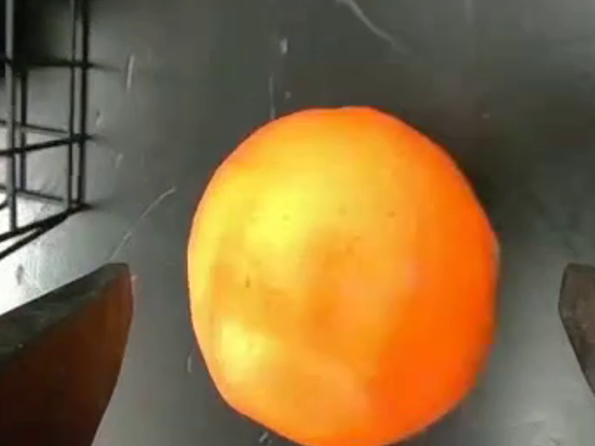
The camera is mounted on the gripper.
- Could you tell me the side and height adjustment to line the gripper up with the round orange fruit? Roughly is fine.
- left: 0.00 m / up: 0.01 m
